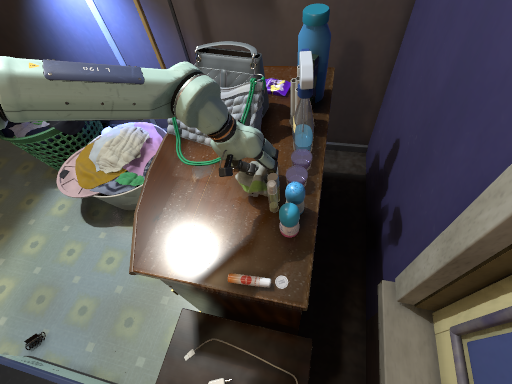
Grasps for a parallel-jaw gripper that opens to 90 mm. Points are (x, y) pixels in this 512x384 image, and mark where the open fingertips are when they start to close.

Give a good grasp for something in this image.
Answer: [[274, 217], [304, 217]]

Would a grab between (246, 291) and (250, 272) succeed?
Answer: Yes

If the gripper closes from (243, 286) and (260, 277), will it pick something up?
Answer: No

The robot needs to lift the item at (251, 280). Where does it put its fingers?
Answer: [[247, 291], [251, 272]]

